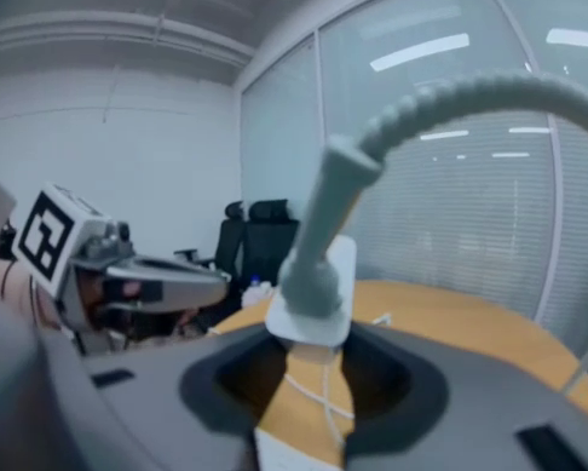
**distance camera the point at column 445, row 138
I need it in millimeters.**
524 mm

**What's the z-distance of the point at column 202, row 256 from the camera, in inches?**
70.5 in

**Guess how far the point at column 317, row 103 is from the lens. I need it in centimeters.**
97.3 cm

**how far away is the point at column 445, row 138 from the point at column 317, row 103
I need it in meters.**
0.772 m

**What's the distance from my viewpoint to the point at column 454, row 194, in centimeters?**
54.2 cm

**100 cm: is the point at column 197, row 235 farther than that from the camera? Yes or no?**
yes

